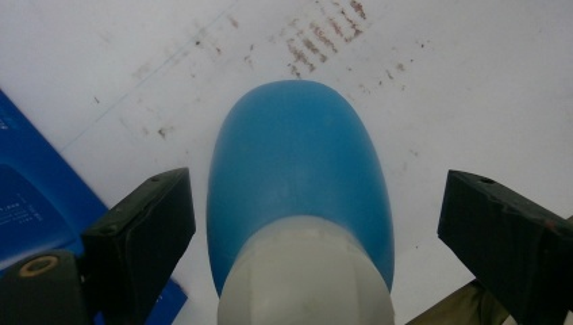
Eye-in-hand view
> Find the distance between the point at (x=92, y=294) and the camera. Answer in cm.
6.4
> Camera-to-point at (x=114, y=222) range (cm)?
6.6
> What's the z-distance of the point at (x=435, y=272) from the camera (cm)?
25.1
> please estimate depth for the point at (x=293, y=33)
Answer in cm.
22.4
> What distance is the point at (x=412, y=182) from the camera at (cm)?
23.9
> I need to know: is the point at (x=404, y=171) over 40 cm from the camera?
no
